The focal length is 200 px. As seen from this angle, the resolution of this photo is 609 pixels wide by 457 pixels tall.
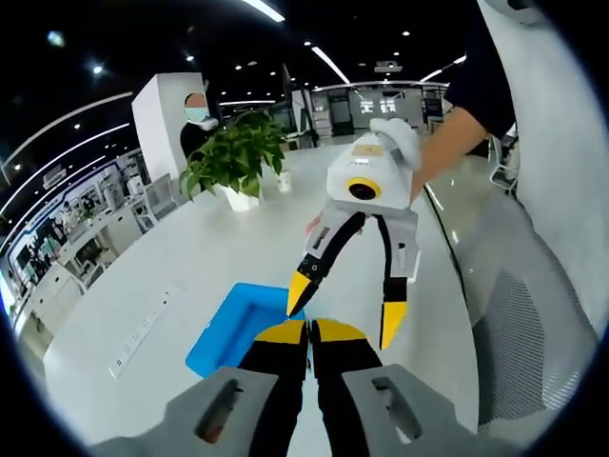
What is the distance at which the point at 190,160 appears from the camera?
60.0 centimetres

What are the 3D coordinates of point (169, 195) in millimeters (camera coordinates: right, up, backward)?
(-1760, 433, -2094)

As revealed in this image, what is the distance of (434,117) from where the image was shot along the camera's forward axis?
14.371 ft

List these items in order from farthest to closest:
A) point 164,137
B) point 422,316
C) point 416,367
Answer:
point 164,137
point 422,316
point 416,367

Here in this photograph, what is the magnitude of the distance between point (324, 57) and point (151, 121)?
3774mm

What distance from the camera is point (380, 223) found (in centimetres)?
18.8

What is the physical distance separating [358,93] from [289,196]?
5.728 m

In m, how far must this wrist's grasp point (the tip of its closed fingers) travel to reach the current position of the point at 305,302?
0.083

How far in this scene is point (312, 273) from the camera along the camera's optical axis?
0.643ft

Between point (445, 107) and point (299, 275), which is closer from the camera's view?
point (299, 275)

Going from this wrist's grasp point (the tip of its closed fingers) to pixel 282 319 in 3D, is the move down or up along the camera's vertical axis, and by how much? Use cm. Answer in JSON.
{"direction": "down", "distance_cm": 8.3}

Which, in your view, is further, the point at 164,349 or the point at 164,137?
the point at 164,137

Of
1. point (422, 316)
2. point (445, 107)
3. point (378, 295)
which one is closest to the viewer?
point (422, 316)

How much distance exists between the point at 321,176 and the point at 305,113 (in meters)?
1.182

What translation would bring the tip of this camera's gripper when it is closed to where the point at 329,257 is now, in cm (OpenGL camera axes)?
(1.8, 3.0, -8.7)

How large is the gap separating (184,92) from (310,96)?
3.988 m

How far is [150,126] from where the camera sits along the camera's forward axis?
7.016 ft

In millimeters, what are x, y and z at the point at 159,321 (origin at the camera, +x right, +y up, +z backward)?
(-314, -193, -305)

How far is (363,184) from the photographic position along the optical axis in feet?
0.475

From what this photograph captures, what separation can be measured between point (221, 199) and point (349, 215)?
865 mm

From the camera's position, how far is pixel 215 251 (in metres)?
0.504

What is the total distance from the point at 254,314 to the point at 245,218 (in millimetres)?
406

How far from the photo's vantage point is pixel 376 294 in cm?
30.3

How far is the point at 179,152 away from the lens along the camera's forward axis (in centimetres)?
243.2

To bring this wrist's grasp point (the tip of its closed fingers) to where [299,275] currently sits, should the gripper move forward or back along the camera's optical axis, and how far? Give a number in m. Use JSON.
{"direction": "forward", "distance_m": 0.082}

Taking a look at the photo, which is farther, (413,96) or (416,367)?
(413,96)

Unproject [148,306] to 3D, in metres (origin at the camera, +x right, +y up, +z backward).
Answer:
(-0.384, -0.184, -0.345)
